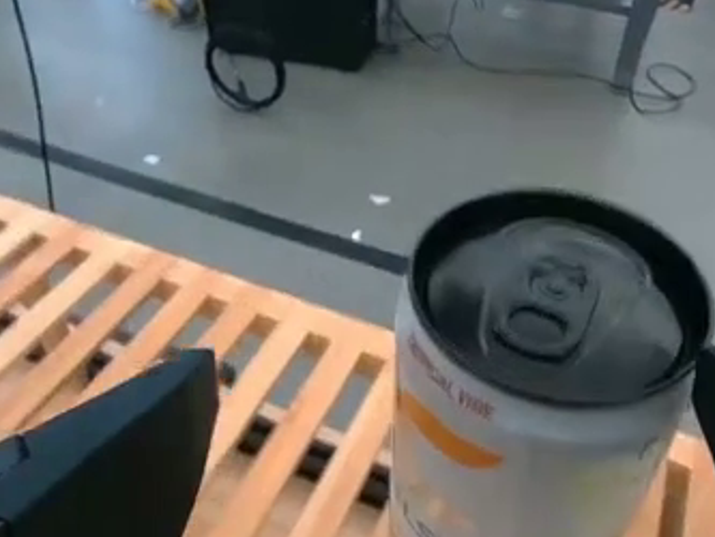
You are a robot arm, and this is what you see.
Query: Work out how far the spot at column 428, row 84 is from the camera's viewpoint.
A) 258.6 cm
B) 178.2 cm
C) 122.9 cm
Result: A) 258.6 cm
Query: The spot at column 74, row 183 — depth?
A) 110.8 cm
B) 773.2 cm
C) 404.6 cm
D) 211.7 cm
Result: D) 211.7 cm
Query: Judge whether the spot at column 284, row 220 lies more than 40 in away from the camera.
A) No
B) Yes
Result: B) Yes
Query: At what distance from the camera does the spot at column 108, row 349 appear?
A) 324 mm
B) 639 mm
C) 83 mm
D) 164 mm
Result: A) 324 mm
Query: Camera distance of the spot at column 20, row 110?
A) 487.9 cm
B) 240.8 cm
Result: B) 240.8 cm
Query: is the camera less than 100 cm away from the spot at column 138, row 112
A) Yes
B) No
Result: B) No
